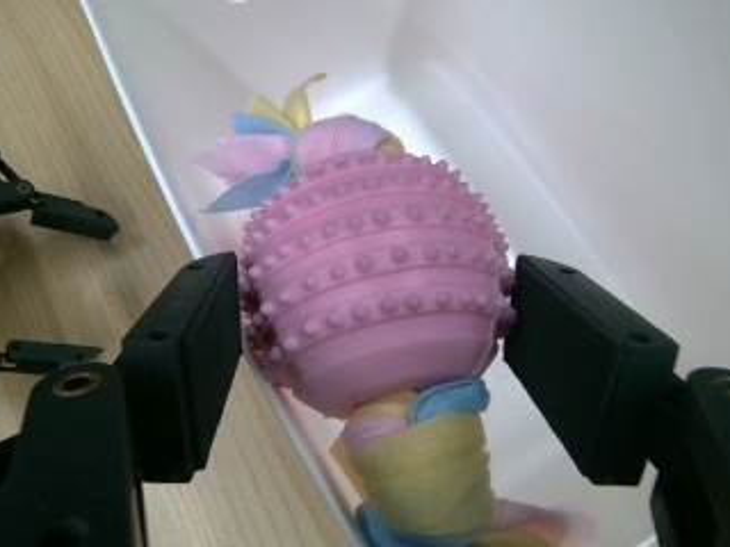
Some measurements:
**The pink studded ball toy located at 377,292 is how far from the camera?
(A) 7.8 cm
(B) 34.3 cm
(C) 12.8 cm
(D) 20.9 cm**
A

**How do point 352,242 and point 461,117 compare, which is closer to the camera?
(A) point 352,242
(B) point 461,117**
A

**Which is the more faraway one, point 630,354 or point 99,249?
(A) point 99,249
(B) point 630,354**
A

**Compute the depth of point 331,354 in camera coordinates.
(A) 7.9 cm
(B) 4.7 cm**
A

